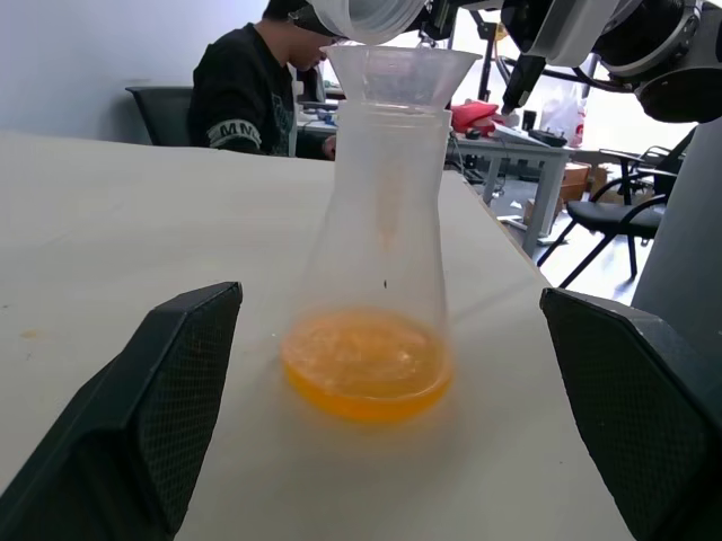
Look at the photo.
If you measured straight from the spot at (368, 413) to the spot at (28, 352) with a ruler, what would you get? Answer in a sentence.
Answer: It comes to 176 mm.
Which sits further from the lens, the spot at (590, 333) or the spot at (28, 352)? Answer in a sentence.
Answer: The spot at (28, 352) is more distant.
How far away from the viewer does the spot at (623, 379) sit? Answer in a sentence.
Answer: I'd say 71 mm.
